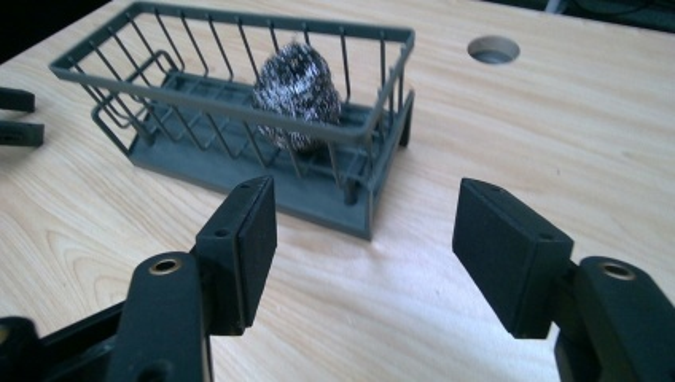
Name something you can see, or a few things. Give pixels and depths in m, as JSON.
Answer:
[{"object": "ball", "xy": [295, 88], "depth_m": 0.199}, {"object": "basket", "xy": [239, 19], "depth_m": 0.244}]

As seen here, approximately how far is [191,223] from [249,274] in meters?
0.214

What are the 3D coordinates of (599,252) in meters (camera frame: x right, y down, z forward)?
(0.167, 0.039, 0.218)

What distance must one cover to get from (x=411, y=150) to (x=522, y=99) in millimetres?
114

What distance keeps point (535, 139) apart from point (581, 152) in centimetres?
3.3

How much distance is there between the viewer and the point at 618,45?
327 mm

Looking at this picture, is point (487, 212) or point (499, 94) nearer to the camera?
point (487, 212)

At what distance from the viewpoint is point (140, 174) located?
0.307 metres

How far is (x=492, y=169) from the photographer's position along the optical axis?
0.263 meters

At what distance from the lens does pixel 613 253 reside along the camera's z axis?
216 mm

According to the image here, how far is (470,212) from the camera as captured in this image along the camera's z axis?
9.5 cm

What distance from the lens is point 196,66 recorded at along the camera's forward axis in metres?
0.397

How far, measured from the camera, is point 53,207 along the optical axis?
29.7 cm

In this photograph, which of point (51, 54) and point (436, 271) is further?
point (51, 54)

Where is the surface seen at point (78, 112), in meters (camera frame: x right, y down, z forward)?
(-0.281, -0.086, 0.374)

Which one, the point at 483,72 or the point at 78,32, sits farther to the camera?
the point at 78,32

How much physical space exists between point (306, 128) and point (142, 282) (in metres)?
0.120

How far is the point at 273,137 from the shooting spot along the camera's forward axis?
8.96 inches
